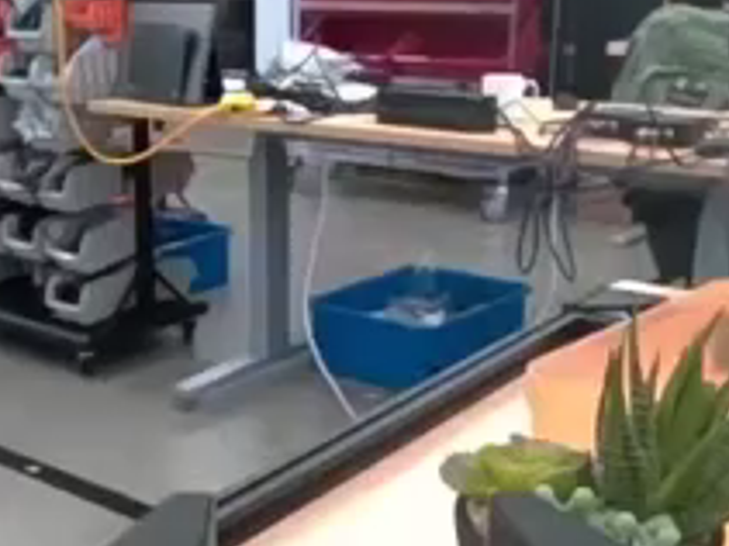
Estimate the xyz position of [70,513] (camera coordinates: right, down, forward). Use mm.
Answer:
(-665, 542, 2446)

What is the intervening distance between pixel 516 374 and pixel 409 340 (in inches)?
91.32

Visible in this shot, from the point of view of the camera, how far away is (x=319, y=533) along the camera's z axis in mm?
543

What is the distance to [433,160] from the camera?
8.137 ft

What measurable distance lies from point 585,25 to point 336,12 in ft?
3.83

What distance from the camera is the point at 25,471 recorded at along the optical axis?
8.733ft

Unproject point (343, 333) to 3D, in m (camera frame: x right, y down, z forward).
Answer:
(-0.067, 0.177, 3.221)

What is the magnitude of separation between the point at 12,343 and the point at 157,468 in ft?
3.59

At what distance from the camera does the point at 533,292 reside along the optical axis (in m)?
3.46

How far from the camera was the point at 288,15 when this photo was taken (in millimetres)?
5515

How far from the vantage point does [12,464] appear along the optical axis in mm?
2683

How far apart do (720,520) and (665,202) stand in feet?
8.11

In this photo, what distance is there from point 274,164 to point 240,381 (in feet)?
2.10

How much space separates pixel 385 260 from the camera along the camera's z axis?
158.62 inches

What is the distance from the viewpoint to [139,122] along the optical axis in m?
3.16

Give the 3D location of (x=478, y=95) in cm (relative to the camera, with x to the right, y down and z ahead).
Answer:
(23.8, -38.0, 248.5)

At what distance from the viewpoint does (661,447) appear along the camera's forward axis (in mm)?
416
